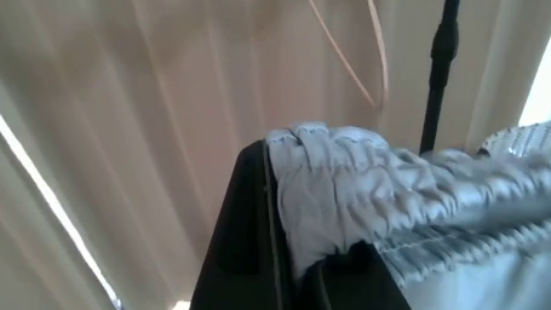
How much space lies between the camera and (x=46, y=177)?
667 mm

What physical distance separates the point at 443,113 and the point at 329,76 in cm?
43.4

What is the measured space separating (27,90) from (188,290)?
2.098ft

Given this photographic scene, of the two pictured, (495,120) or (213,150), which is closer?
(213,150)

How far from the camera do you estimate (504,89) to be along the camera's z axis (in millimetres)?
1209

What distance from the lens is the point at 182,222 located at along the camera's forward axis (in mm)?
875

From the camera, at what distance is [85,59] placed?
24.49 inches

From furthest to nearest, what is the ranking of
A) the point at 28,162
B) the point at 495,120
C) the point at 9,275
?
the point at 495,120, the point at 9,275, the point at 28,162

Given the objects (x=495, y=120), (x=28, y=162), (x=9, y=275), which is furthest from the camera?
(x=495, y=120)

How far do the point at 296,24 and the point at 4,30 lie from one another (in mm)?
494

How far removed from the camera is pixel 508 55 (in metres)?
1.14

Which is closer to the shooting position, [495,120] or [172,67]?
[172,67]

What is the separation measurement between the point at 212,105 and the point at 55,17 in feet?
0.99

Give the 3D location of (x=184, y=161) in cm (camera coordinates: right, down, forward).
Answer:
(-19.5, 1.3, 82.1)

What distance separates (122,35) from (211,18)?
0.498 feet

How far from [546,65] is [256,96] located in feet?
3.03

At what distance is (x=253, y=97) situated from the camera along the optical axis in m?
0.82

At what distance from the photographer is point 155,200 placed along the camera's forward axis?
81.2cm

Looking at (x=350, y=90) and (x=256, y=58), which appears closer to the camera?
(x=256, y=58)

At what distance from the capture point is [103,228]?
0.79 m

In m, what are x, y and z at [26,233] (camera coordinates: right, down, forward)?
(-0.480, 0.149, 0.714)

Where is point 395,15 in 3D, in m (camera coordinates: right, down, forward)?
(0.253, -0.301, 0.876)

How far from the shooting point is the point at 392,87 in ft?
3.24
